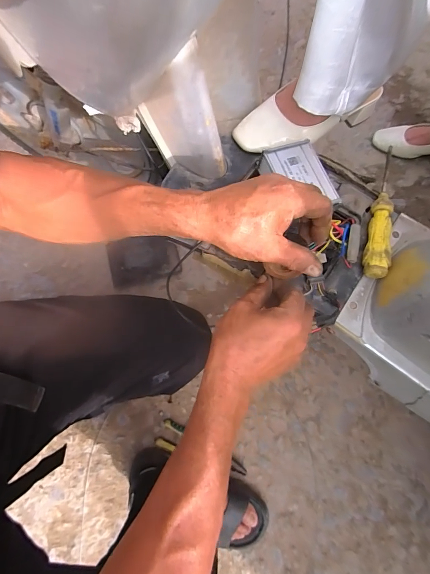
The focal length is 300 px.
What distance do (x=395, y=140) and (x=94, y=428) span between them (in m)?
0.992

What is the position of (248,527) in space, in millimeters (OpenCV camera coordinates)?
(65, 464, 586)

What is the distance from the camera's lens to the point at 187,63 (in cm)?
30.2

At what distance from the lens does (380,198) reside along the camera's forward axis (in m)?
0.402

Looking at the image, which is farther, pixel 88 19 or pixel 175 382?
pixel 175 382

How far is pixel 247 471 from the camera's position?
65.0 cm

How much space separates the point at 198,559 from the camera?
0.211 meters

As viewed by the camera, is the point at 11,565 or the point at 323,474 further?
the point at 323,474

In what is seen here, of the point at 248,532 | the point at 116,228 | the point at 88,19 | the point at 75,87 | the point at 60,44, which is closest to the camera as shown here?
the point at 88,19

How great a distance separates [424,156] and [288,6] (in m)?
0.604

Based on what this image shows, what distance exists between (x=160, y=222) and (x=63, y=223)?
0.111 m

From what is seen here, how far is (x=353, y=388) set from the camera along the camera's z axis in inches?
26.61

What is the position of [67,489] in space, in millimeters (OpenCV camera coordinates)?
(-316, 433, 651)

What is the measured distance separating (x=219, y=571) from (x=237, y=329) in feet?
2.080

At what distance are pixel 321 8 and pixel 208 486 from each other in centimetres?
42.5

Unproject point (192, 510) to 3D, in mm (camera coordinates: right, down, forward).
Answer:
(-17, 165, 223)

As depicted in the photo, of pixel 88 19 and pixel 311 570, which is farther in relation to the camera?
pixel 311 570

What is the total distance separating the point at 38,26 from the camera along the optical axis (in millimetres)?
195

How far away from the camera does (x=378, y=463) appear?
0.640m

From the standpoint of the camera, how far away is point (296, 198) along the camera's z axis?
271mm

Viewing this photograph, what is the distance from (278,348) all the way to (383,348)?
16.9 centimetres

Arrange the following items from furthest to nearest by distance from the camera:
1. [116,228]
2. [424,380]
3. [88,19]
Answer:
1. [424,380]
2. [116,228]
3. [88,19]

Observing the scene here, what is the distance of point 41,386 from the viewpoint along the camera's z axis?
0.394m
